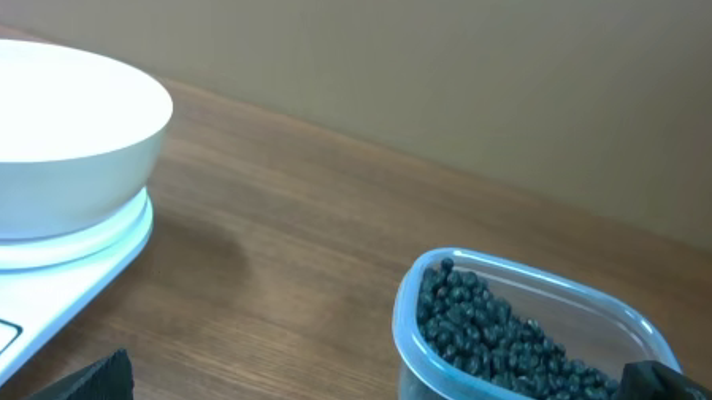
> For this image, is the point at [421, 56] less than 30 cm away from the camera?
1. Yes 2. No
2
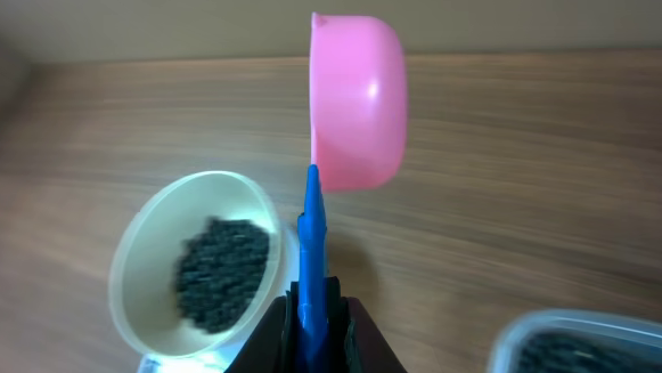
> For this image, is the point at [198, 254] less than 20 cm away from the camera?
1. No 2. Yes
1
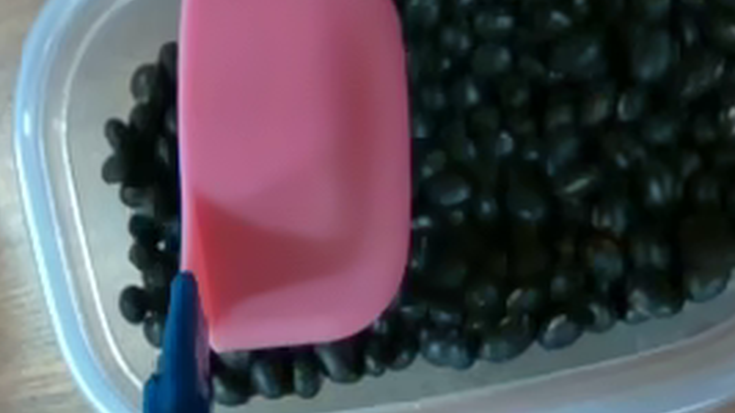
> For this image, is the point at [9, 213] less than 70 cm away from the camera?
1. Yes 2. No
1
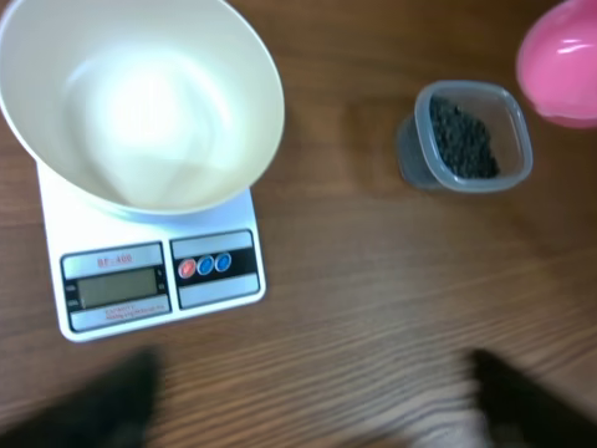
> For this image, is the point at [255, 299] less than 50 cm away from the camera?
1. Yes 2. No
1
